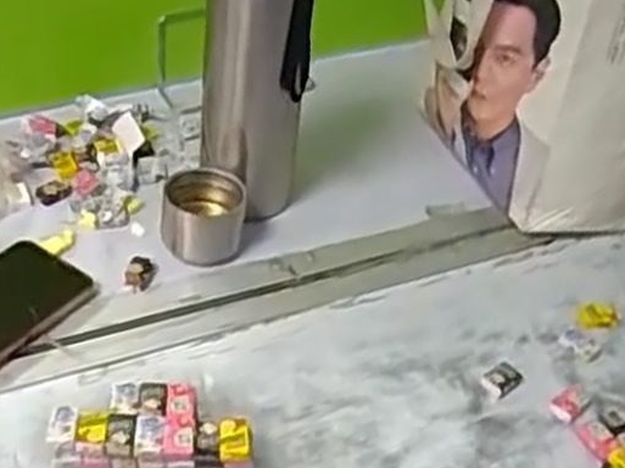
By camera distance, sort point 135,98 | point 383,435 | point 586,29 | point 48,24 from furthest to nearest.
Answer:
point 135,98, point 48,24, point 586,29, point 383,435

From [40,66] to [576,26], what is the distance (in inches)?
17.95

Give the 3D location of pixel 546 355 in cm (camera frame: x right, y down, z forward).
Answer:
(16.3, 8.4, 69.9)

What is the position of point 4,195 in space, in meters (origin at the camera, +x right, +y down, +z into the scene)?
(-0.243, -0.030, 0.752)

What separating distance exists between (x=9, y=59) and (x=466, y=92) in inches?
15.27

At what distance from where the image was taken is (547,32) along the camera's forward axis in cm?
71.2

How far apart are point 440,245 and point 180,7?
30.4cm

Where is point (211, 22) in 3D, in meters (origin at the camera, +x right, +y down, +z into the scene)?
(-0.076, -0.159, 0.723)

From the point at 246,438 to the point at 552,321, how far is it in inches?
10.40

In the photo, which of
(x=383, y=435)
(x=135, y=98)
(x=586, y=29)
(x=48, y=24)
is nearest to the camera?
(x=383, y=435)

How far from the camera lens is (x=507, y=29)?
71.9 cm

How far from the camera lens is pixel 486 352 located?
0.696m

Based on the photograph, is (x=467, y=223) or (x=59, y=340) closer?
(x=59, y=340)

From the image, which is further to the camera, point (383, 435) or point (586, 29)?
point (586, 29)

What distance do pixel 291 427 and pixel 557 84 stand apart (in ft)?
1.043

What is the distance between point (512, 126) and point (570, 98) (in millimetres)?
51

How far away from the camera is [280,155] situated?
746mm

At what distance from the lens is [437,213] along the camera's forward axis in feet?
2.649

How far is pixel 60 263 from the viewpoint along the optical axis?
70.7cm

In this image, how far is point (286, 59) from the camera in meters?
0.692

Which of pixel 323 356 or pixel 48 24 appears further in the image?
pixel 48 24

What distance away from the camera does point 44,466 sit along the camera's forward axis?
0.581 metres

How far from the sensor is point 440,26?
791 millimetres
